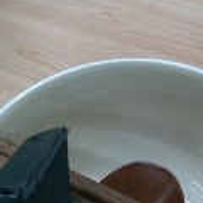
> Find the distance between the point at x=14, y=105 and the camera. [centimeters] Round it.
14
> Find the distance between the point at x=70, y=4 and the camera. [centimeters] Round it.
29
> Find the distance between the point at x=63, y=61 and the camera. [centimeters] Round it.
25
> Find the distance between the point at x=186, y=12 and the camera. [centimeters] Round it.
28
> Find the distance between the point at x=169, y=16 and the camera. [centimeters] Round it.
28
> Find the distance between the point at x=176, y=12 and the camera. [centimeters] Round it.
28
